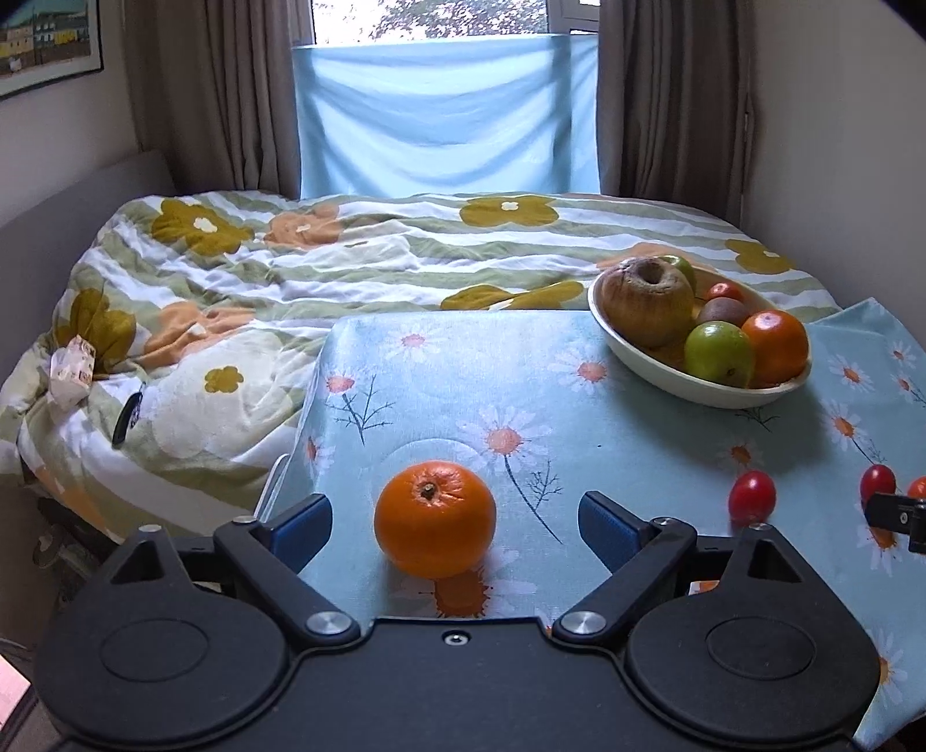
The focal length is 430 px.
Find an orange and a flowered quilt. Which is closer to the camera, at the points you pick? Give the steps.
Orange: at (434, 518), depth ≈ 18.0 cm
Flowered quilt: at (289, 277), depth ≈ 90.8 cm
Depths: 18.0 < 90.8
Closer: orange
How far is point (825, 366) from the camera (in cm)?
30.1
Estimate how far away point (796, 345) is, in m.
0.245
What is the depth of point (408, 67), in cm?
119.0
